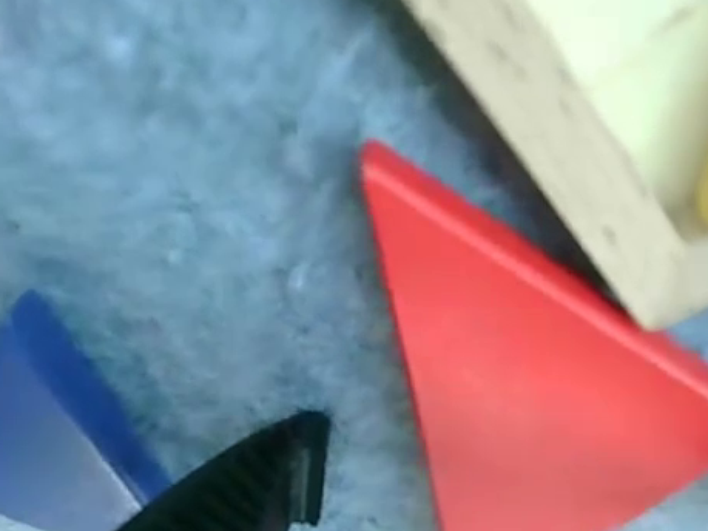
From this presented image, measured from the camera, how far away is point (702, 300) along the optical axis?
8.5 centimetres

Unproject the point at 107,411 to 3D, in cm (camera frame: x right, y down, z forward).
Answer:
(-4.0, 2.4, 11.3)

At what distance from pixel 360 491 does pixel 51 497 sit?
53mm

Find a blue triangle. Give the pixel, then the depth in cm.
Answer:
[48,428], 11.1 cm

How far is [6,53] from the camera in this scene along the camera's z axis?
8.3 cm

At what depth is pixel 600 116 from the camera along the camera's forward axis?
2.99 inches

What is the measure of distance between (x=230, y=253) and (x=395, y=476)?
0.051 metres

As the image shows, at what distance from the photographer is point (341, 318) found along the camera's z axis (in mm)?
101

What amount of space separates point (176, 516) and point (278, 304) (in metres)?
0.032

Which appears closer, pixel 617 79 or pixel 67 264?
pixel 617 79

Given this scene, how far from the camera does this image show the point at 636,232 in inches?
3.17

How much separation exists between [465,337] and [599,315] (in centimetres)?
1.8

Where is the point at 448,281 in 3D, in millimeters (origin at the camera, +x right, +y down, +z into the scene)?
(12, 2, 89)

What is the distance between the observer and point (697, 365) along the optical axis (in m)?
0.097

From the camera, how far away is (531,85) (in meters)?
0.072

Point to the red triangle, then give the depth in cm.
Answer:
[534, 382], 9.6 cm

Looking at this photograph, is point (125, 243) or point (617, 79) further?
point (125, 243)

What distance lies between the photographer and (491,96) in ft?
0.240

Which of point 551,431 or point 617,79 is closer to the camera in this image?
point 617,79
